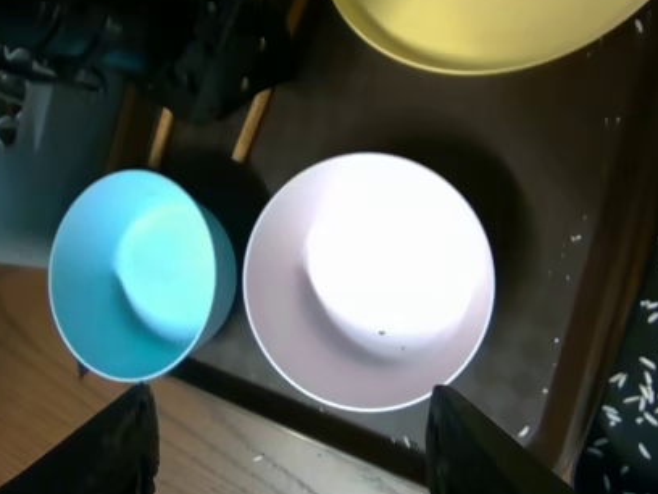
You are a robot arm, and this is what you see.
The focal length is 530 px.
Input: What's the camera's distance to the spot at pixel (229, 359)?
Output: 316 mm.
Input: Work out how far the spot at pixel (150, 215) is from the camera's viewpoint.
Output: 334 mm.
Input: I need to know: is the spot at pixel (273, 299) over 600 mm from the camera?
Output: Nope.
